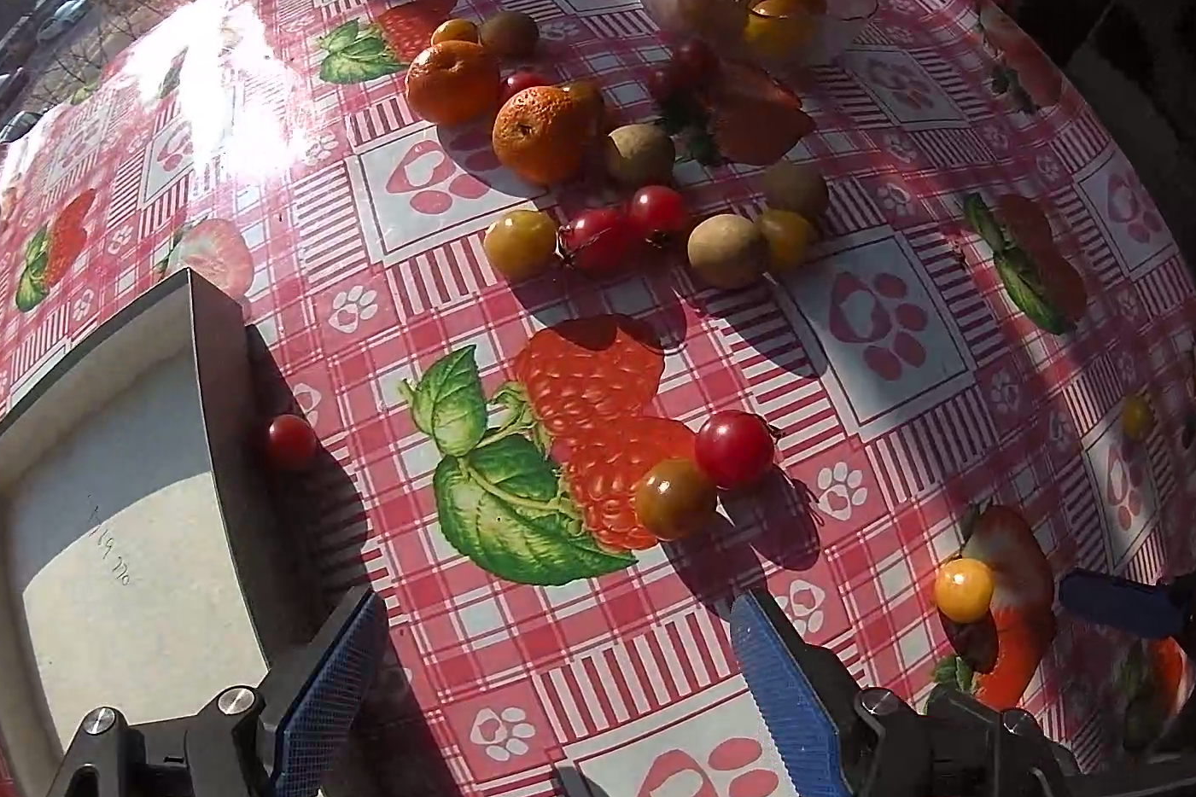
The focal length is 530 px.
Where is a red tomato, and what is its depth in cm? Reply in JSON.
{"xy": [732, 448], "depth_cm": 13.4}
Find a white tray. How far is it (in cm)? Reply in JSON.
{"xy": [210, 381], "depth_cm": 13.3}
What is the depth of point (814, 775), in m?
0.065
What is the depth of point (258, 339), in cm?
16.9
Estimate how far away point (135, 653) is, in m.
0.142
